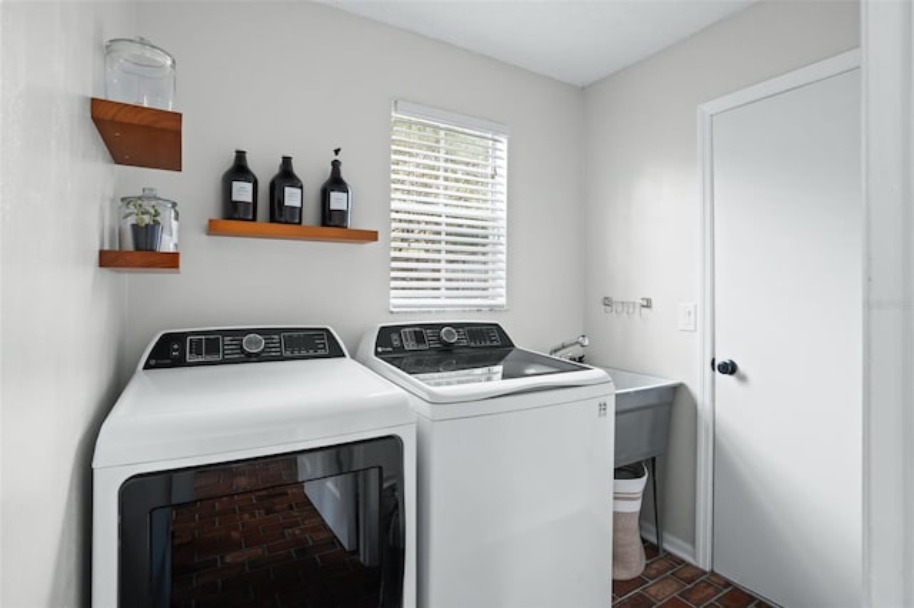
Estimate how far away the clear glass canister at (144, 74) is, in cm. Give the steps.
Edge pixels: (139, 37), (139, 106)
Actual size: about 16.9 cm
Size in the image = 106 - 37 = 69 px
Focal length: about 500 px
Depth = focal length * actual size / size in the image = 500 * 16.9 / 69 = 122.5 cm
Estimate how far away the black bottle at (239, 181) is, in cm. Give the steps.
Edge pixels: (241, 149), (238, 220)
Actual size: about 26.6 cm
Size in the image = sqrt((241 - 238)^2 + (220 - 149)^2) = 71 px
Depth = focal length * actual size / size in the image = 500 * 26.6 / 71 = 187.3 cm
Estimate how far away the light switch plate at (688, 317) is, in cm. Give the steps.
Edge pixels: (687, 303), (687, 331)
Actual size: about 13.4 cm
Size in the image = 331 - 303 = 28 px
Depth = focal length * actual size / size in the image = 500 * 13.4 / 28 = 239.3 cm
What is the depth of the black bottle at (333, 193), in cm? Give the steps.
Edge pixels: (338, 147), (336, 228)
Actual size: about 32.9 cm
Size in the image = sqrt((338 - 336)^2 + (228 - 147)^2) = 81 px
Depth = focal length * actual size / size in the image = 500 * 32.9 / 81 = 203.1 cm
